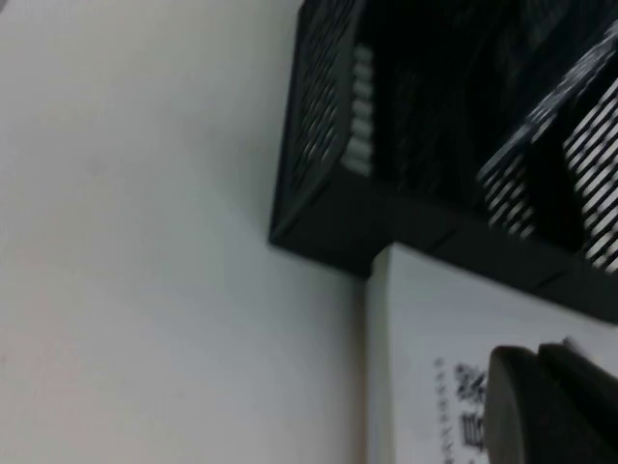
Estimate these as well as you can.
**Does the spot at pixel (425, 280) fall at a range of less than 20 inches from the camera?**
Yes

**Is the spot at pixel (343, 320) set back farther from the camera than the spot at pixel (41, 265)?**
Yes

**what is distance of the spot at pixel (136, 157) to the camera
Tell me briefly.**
Depth: 15.1 inches.

